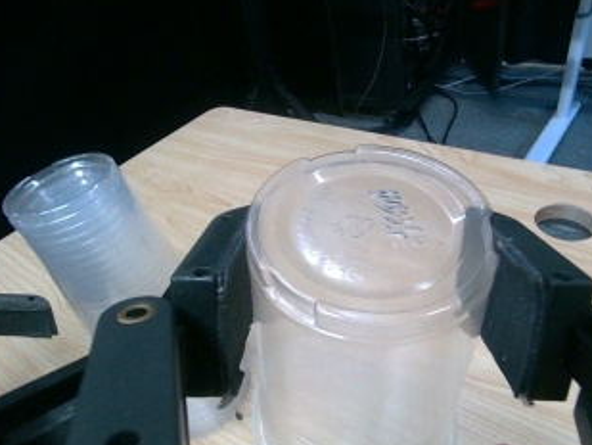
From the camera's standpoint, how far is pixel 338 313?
0.075 meters

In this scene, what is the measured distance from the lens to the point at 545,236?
0.345 m

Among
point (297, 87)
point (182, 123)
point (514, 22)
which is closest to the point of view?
point (182, 123)

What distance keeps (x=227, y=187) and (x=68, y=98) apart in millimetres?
972

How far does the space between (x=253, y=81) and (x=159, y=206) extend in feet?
4.036

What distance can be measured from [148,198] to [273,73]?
1.218 metres

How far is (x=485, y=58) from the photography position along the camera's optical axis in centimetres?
157.4

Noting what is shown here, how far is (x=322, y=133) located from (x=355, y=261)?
501 millimetres

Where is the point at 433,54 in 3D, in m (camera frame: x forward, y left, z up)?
(1.779, -0.604, 0.733)

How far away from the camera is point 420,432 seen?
0.306 feet

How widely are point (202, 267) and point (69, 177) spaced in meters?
0.148

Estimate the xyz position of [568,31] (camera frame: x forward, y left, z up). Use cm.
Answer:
(171.5, -117.3, 82.3)

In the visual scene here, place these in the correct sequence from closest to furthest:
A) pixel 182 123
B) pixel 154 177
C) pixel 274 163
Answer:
pixel 274 163
pixel 154 177
pixel 182 123

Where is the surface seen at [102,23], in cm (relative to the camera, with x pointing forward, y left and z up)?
(122.1, 55.6, 57.2)

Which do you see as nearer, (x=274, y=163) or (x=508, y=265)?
(x=508, y=265)

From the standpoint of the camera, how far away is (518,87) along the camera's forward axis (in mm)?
1814

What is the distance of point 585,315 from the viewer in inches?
2.75

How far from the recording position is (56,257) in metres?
0.192

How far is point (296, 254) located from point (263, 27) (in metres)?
1.612

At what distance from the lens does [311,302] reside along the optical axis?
77mm

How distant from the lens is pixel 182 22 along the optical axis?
4.572ft

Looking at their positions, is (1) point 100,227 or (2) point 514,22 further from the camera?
(2) point 514,22
